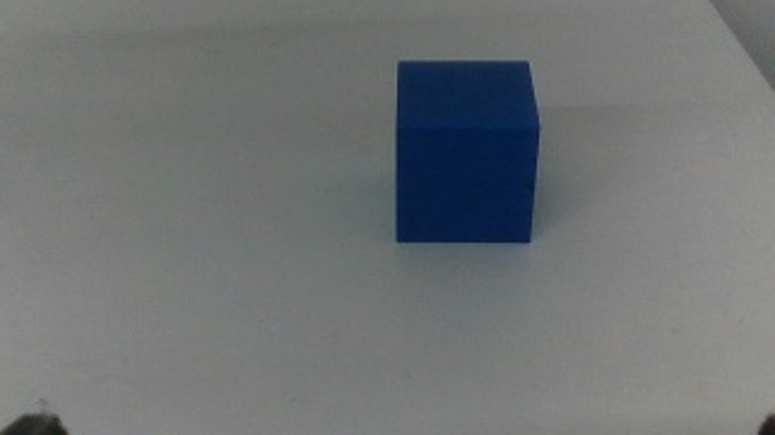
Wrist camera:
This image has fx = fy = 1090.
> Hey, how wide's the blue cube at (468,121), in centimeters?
4.7 cm wide.
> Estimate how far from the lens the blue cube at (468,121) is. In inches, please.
14.5 in or so.
